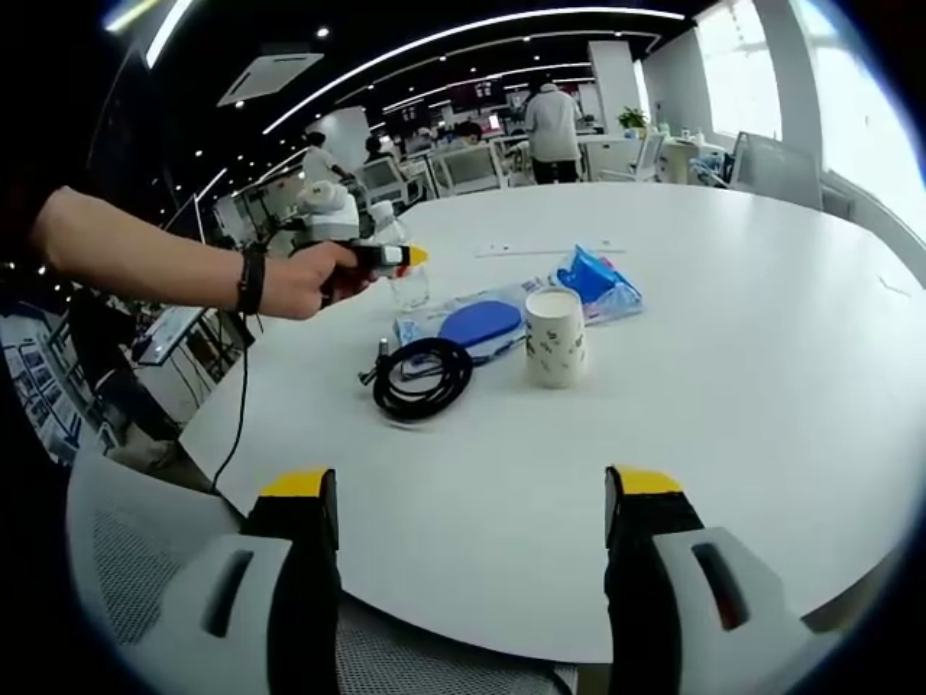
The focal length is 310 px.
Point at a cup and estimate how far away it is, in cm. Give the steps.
Location: (557, 358)
Opposite edges: (556, 288), (556, 387)
Span in pixels = 387 - 288 = 99 px
Real span ~ 9.5 cm
Depth = focal length * real span / span in pixels = 310 * 9.5 / 99 = 29.7 cm
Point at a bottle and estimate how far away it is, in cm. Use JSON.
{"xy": [410, 285], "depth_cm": 45.5}
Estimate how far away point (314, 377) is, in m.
0.41
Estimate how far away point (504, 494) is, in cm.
22.0
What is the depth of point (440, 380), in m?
0.33
